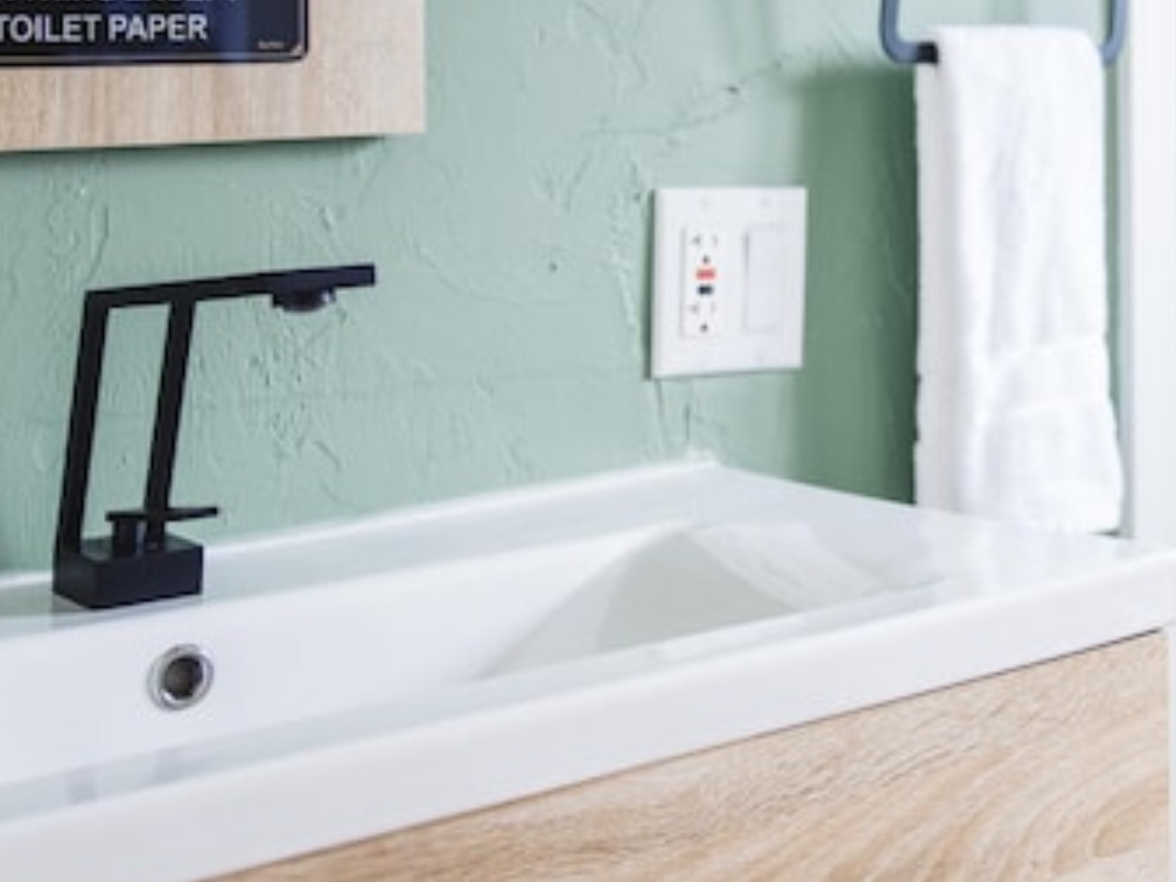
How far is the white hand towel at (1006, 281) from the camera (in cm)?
176.0
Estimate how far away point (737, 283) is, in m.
1.72
